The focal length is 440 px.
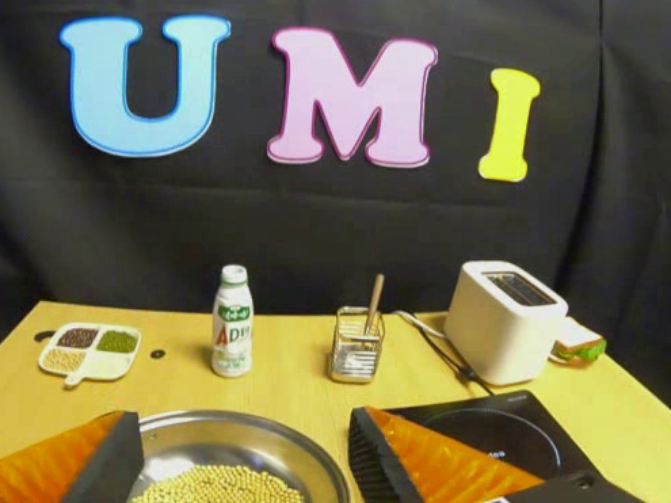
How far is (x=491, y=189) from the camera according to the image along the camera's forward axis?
98.3 cm

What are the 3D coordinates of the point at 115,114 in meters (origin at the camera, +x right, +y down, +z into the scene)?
(-0.401, -0.290, 0.692)

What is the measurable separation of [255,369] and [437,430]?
33.2 cm

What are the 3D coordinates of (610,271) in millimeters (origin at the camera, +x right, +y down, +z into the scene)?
(827, 85, 1098)

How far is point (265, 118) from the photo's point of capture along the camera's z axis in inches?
31.12

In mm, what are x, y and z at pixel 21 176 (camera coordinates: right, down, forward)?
(-598, -157, 660)

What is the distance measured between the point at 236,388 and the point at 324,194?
465mm

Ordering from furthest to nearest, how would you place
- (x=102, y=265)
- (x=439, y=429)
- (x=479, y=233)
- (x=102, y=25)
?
(x=479, y=233) > (x=102, y=265) > (x=102, y=25) > (x=439, y=429)

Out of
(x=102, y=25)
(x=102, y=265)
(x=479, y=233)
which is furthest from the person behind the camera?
(x=479, y=233)

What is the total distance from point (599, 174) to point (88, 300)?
1.317 metres

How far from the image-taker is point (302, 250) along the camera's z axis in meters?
0.902

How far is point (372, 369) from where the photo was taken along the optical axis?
680 millimetres

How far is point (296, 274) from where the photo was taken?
915mm

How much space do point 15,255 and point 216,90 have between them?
0.565 metres

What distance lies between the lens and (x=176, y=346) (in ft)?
2.381

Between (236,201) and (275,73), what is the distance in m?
0.297

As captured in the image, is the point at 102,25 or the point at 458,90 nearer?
the point at 102,25

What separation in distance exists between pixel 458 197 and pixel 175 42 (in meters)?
0.708

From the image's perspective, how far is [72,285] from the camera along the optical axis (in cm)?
76.7

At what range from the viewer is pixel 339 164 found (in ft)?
2.850

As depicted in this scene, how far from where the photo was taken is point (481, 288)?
732 mm

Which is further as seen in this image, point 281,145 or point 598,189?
point 598,189

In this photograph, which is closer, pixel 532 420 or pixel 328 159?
pixel 532 420
